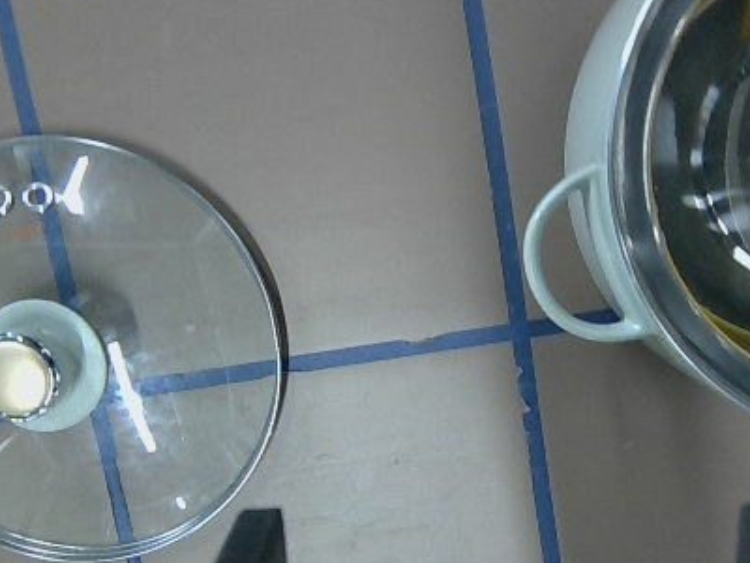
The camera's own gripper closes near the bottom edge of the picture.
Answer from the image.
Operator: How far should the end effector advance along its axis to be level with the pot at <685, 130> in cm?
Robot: That'd be 28.4 cm.
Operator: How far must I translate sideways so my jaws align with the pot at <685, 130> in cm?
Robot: 9.5 cm right, roughly.
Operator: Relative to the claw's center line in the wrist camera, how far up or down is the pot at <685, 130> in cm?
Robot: Nudge it 7.7 cm up.
